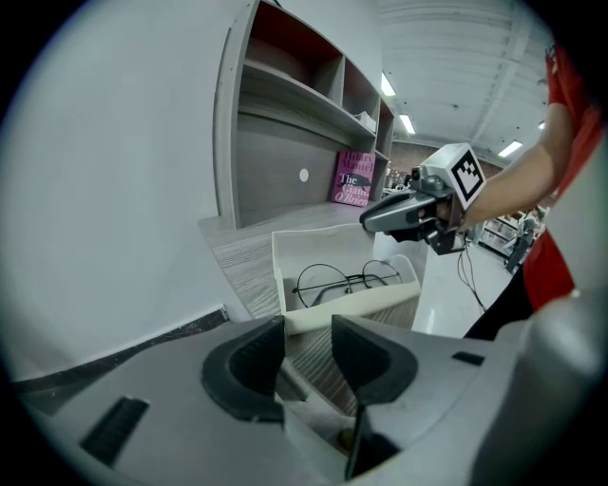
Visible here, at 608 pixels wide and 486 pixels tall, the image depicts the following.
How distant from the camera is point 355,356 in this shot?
7.3cm

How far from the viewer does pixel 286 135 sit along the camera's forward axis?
39.8 centimetres

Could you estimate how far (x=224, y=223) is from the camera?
316 millimetres

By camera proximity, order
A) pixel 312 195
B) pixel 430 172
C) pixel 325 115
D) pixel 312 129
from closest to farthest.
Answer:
pixel 430 172 → pixel 325 115 → pixel 312 129 → pixel 312 195

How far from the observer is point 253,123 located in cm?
31.5

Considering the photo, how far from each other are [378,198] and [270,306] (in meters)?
0.933

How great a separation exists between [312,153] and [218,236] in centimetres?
46.0

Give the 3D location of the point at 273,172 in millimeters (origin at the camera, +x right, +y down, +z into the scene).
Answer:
(-105, -228, 428)

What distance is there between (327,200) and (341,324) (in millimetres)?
646

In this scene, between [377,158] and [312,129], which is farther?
[377,158]

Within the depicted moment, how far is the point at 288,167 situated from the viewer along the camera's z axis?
460 mm

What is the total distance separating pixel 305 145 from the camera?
0.466 metres

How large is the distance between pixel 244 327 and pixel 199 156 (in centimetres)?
39.6

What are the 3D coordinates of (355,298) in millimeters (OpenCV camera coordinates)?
(47, 53, 125)

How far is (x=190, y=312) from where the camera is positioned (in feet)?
1.260

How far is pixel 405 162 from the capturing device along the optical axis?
3747 millimetres

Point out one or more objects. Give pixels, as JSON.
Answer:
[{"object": "glasses", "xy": [348, 280]}]

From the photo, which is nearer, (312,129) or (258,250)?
(258,250)
